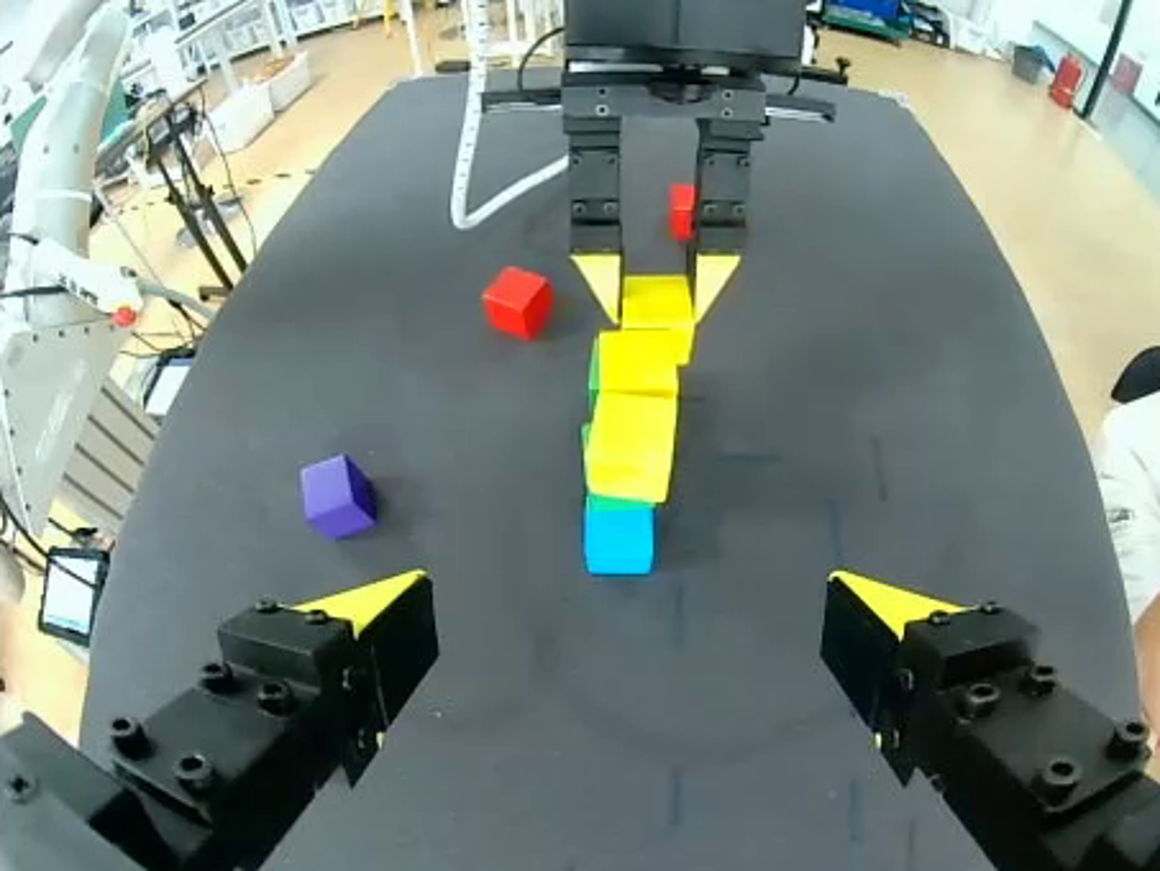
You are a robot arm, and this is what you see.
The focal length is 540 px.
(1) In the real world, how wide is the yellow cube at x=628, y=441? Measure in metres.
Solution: Approximately 0.030 m.
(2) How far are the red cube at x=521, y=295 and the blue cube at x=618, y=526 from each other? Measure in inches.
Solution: Approximately 6.1 in.
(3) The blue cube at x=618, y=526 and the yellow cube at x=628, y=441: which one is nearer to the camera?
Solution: The yellow cube.
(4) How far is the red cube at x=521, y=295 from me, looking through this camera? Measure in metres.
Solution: Approximately 0.316 m.
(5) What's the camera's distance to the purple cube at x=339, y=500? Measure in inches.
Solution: Approximately 9.2 in.
